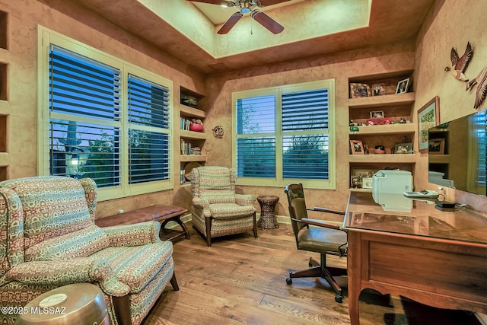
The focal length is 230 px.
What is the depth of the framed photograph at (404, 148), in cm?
354.9
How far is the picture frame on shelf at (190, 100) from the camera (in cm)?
459.8
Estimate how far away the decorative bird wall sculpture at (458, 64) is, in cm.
194.8
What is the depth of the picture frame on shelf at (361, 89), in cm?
381.1
